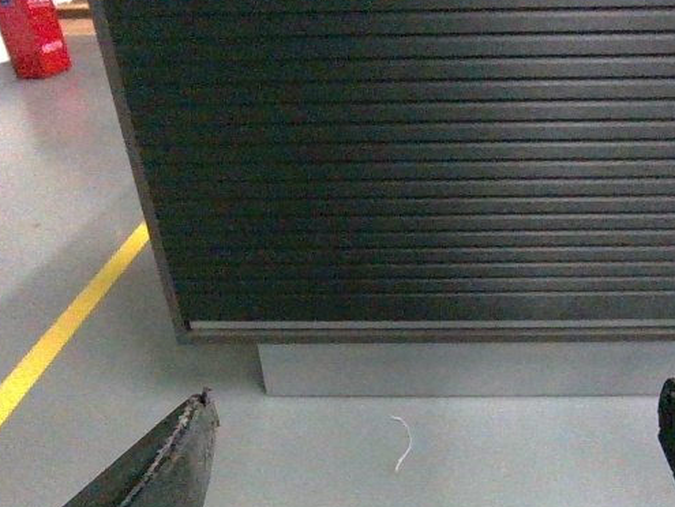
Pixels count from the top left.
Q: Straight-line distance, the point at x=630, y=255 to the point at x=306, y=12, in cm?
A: 47.8 centimeters
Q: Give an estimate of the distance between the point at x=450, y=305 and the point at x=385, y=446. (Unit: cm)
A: 24.6 centimeters
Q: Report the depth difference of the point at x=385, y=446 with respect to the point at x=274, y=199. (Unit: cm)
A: 12.2 centimeters
